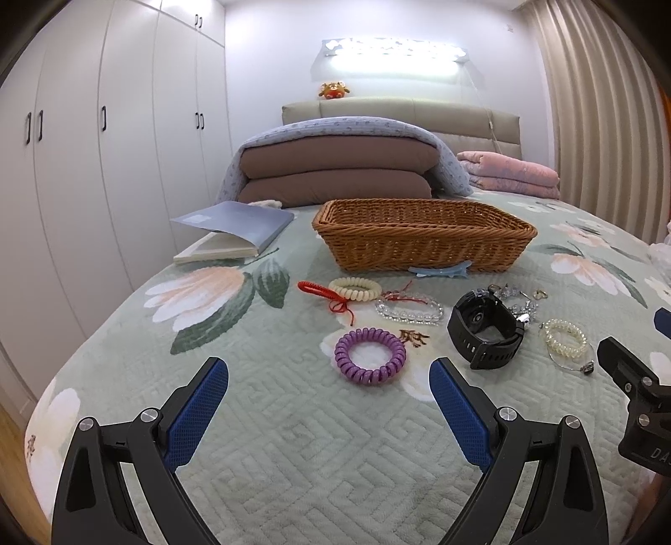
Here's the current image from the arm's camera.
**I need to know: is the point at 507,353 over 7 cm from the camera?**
Yes

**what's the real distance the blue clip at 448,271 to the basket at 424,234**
Approx. 6.3 cm

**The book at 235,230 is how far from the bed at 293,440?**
Approx. 36.2 cm

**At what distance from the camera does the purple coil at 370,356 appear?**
Approx. 18.8 cm

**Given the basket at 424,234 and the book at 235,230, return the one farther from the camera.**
The book

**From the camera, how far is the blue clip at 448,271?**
Approx. 28.1 cm

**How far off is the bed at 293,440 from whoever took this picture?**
Approx. 13.1 cm

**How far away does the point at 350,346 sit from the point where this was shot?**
Approx. 19.6 cm

